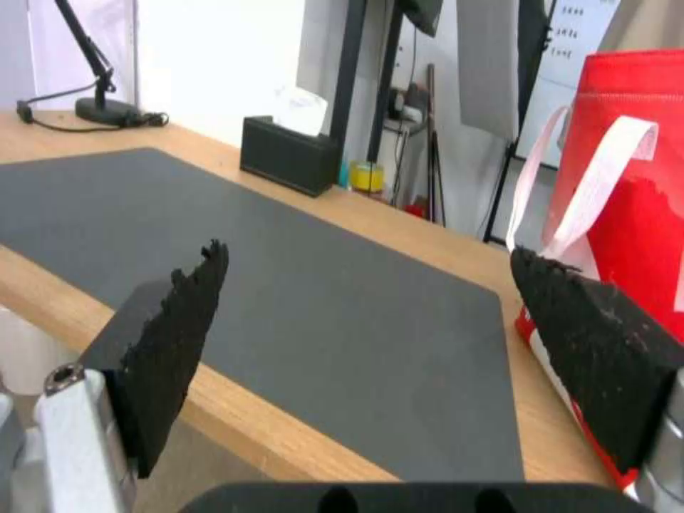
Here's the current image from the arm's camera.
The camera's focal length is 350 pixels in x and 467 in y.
When you look at this picture and think about how far things are from the camera, which would you say is nearer, the spot at x=250, y=131 or the spot at x=101, y=167?
[A] the spot at x=250, y=131
[B] the spot at x=101, y=167
B
When you look at this picture and think about how far things are from the camera, which would you say is nearer, the spot at x=417, y=197 or the spot at x=632, y=211?
[A] the spot at x=632, y=211
[B] the spot at x=417, y=197
A
When you look at this picture and think about how far things are from the camera, which would you say is nearer, the spot at x=67, y=37 or the spot at x=65, y=332?
[A] the spot at x=67, y=37
[B] the spot at x=65, y=332
B
At what distance from the camera does the spot at x=178, y=128 appear?
[A] 1960 mm
[B] 3952 mm
[C] 972 mm
[D] 482 mm
C
What's the length of the vector from the spot at x=632, y=211 to the spot at x=250, y=131?
[A] 700 mm
[B] 449 mm
A
The spot at x=101, y=167 from the spot at x=65, y=332, distance?
[A] 387 mm
[B] 759 mm
A
distance the spot at x=178, y=128 and the spot at x=417, y=197
[A] 4793 mm
[B] 8646 mm
[C] 1473 mm
[D] 2657 mm
D
